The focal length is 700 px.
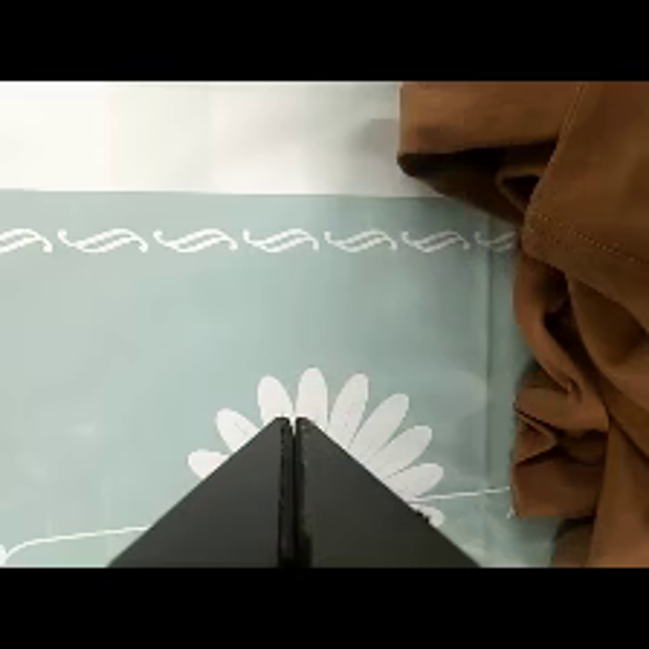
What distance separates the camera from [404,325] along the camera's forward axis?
306 millimetres

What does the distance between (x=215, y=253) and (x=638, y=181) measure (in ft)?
0.508

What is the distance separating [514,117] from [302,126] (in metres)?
0.084

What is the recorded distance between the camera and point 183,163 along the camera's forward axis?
0.274 m

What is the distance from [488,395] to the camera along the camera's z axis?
0.320 metres

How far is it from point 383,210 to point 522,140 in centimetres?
6.6

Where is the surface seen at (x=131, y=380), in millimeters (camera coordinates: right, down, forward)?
(-67, 18, 274)

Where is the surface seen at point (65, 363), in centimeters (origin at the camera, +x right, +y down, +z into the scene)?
(-9.1, 1.1, 26.7)

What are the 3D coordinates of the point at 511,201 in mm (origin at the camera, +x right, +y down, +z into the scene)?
(84, -54, 279)

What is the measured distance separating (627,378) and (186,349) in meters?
0.172

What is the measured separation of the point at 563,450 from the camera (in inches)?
12.75

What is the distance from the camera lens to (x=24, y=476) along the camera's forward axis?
0.872ft

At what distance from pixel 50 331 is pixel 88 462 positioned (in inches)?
2.08

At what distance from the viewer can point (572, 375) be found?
289 millimetres

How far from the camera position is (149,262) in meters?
0.273

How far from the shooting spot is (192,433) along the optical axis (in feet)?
0.928

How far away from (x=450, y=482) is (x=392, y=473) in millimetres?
29

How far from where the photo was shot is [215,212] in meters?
0.279
